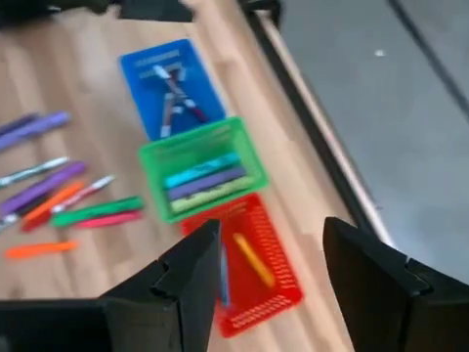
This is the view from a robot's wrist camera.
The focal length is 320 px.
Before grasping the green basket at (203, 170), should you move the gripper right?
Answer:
no
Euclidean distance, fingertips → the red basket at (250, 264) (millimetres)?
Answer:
355
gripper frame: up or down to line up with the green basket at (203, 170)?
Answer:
down
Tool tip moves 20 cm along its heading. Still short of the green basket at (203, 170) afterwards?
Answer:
yes
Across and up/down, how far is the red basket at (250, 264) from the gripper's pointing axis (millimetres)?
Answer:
left by 4 and down by 219
